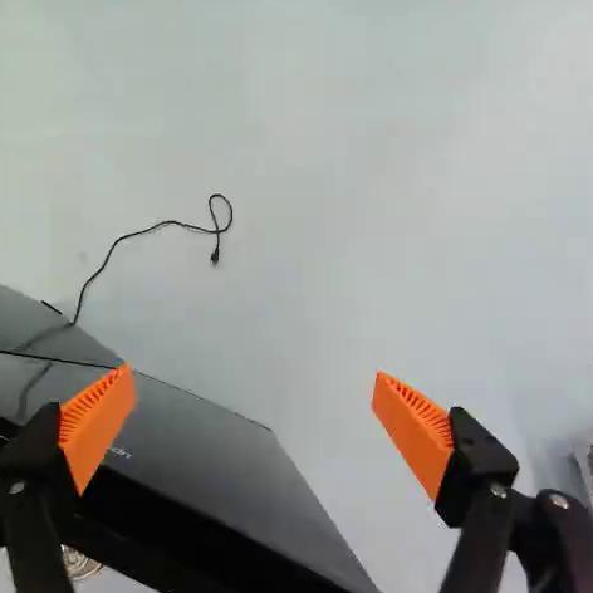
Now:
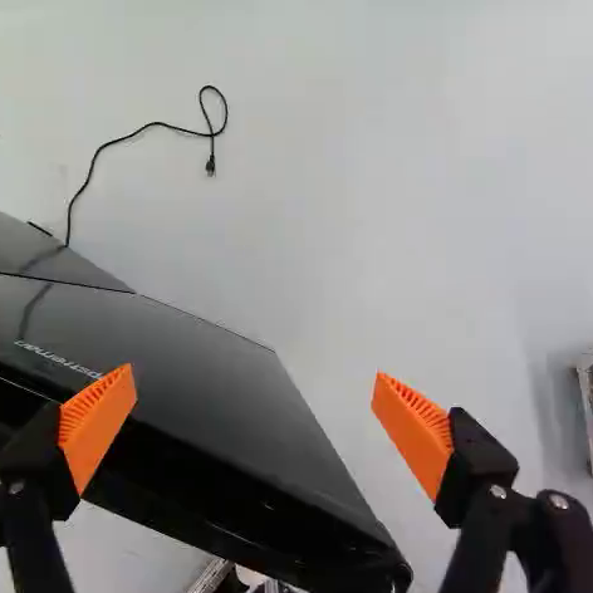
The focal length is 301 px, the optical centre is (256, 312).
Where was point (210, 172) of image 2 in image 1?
[214, 263]
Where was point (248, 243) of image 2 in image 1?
[246, 326]
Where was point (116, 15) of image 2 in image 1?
[144, 139]
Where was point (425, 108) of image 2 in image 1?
[400, 216]
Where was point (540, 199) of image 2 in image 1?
[512, 291]
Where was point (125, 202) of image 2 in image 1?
[134, 287]
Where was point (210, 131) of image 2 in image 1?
[216, 228]
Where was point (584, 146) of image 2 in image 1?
[544, 246]
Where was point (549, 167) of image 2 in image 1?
[516, 265]
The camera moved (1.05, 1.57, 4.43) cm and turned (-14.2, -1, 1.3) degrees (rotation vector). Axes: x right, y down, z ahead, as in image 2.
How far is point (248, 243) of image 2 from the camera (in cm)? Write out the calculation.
Match in image 1: (246, 326)
Lens distortion: small
Corrected for the turn = (246, 326) rotated by (14.2, 1, -1.3) degrees = (251, 251)
Parallax in y = 251 - 243 = 8 px, too small to triangulate
Depth ≈ 97.2 cm
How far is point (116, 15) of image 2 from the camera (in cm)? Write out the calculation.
Match in image 1: (144, 139)
Lens distortion: too large to triangulate
Depth ≈ 96.4 cm
